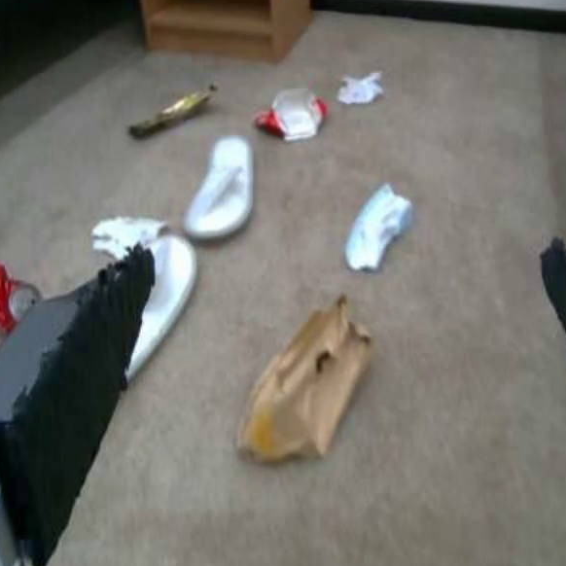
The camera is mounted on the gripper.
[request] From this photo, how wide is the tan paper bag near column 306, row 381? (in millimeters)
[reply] 99
